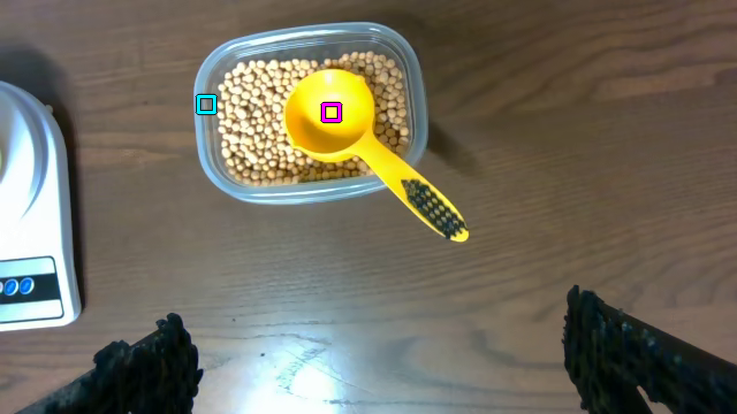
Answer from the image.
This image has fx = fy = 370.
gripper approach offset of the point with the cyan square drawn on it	198 mm
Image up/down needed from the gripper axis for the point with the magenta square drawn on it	up
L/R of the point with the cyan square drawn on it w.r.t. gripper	left
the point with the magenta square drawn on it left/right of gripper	left
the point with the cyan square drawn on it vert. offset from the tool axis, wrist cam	27 mm up
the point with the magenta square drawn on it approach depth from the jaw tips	200 mm
